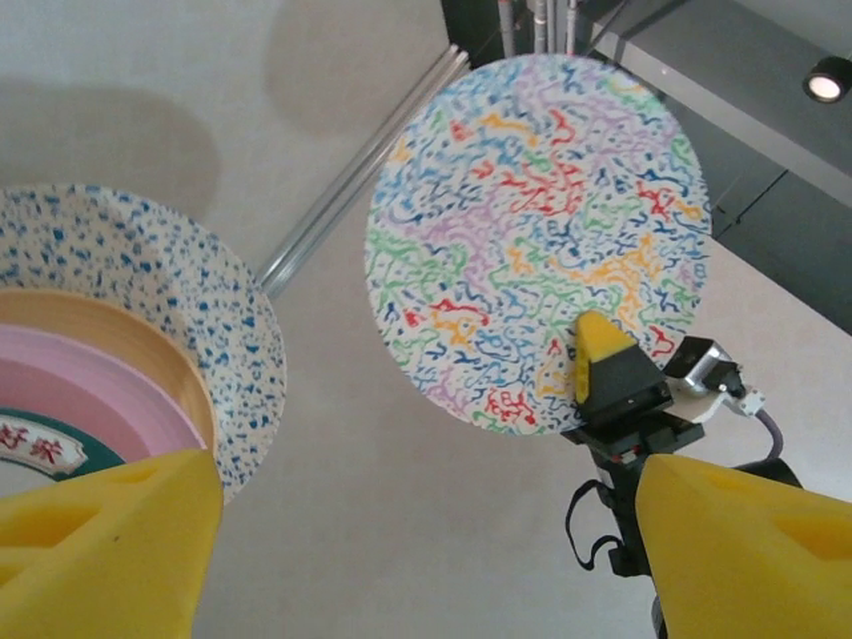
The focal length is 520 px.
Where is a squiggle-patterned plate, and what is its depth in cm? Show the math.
Location: (539, 199)
Opposite edges: (389, 349), (679, 131)
Size in pixels = √((679 − 389)² + (349 − 131)²) = 363 px
True size ≈ 24.4 cm
Depth = focal length × true size ÷ size in pixels = 520 × 24.4 ÷ 363 = 35.0 cm
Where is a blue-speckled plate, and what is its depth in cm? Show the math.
Location: (99, 242)
Opposite edges: (28, 186), (279, 422)
Size in pixels = √((279 − 28)² + (422 − 186)²) = 345 px
True size ≈ 21.6 cm
Depth = focal length × true size ÷ size in pixels = 520 × 21.6 ÷ 345 = 32.6 cm
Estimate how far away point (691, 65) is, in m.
2.829
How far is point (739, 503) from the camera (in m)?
0.071
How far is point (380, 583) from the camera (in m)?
0.716
